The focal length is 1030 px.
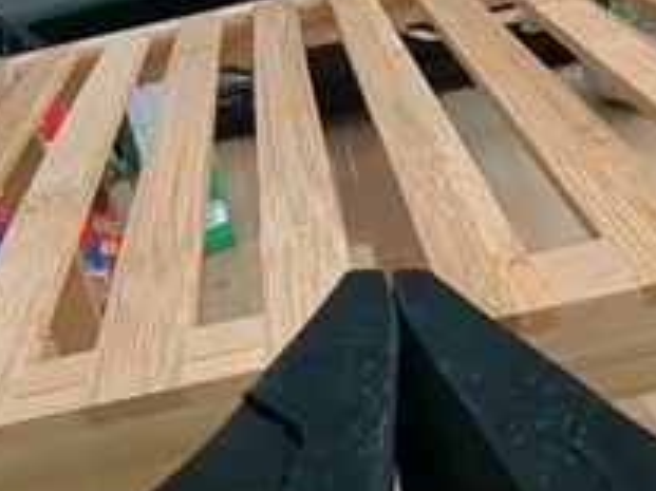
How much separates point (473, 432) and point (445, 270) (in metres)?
0.106

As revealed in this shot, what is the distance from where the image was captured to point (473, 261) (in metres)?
0.179

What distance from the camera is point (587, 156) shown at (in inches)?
8.23

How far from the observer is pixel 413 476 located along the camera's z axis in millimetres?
92

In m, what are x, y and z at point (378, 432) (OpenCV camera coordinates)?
(0.003, 0.012, 0.071)

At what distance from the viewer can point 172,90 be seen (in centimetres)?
29.5

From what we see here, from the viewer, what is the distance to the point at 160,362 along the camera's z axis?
0.166 meters

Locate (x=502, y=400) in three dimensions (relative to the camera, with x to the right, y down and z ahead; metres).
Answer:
(0.013, 0.011, 0.076)

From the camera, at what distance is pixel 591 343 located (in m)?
0.165

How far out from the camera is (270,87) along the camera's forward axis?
28.1 centimetres

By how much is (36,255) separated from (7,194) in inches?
3.01

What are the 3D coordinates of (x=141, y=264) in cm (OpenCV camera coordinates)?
(-3.6, 0.3, 19.8)

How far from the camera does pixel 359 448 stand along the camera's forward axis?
69 mm

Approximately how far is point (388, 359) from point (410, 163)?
14.2 cm

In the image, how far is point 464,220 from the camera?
19.6cm

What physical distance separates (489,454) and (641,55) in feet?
0.676

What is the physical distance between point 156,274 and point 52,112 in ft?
0.491
